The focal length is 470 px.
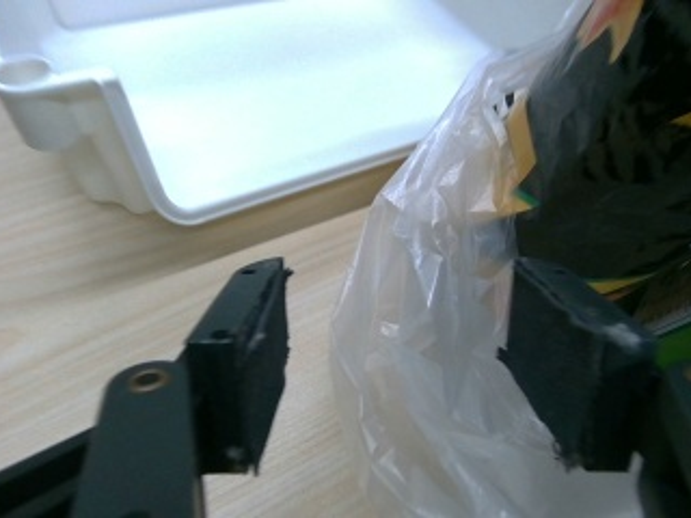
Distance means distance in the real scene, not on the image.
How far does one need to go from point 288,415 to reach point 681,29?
15.9 cm

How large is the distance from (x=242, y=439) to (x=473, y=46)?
1.121 ft

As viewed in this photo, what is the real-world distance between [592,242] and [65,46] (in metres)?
0.308

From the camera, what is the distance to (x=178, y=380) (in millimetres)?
67

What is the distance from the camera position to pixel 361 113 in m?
0.280

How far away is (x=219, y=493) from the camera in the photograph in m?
0.156

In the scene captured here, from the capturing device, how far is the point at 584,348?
7.1 centimetres

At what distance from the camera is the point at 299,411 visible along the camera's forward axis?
0.576 ft

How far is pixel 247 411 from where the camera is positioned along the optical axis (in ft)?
0.240

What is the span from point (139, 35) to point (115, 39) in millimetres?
15

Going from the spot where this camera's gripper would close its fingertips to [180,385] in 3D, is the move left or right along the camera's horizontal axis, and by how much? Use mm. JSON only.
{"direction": "left", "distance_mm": 36}

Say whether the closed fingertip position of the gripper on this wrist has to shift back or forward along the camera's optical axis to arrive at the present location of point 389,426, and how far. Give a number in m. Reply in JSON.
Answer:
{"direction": "forward", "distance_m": 0.044}

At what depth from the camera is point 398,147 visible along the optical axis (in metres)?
0.236

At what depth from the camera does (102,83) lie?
0.150m

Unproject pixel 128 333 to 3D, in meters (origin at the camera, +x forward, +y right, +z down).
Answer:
(0.186, -0.085, 0.029)

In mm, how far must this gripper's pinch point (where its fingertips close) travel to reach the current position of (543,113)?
67

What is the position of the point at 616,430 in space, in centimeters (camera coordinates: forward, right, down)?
(7.1, 4.2, 2.7)

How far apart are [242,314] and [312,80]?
0.246 meters

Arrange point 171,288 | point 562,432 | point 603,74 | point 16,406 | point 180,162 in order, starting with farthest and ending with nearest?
point 180,162 > point 171,288 > point 16,406 > point 603,74 > point 562,432

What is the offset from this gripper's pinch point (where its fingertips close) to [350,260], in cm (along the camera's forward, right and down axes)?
(10.5, -1.1, -0.7)

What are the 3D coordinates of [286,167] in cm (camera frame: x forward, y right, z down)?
(24.5, -3.1, -4.8)

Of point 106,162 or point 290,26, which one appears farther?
point 290,26

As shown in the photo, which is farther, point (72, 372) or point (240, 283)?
point (72, 372)

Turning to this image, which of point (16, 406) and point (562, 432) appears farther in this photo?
point (16, 406)

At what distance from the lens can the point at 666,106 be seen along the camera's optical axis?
97 mm

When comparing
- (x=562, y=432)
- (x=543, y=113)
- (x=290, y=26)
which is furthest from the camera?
(x=290, y=26)

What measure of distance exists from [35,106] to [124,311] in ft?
0.265
